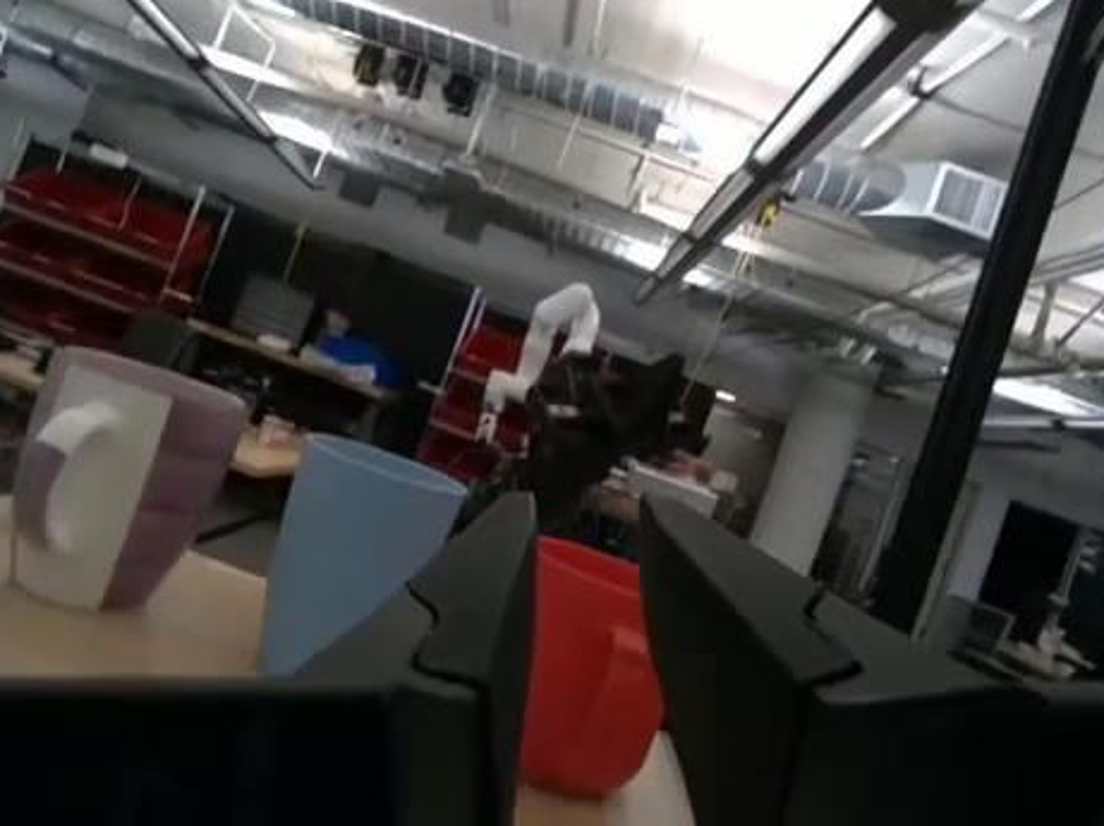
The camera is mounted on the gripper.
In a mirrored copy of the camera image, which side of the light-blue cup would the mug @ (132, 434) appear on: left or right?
Right

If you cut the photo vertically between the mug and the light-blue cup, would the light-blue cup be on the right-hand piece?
Yes

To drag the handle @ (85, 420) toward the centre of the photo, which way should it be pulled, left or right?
Right

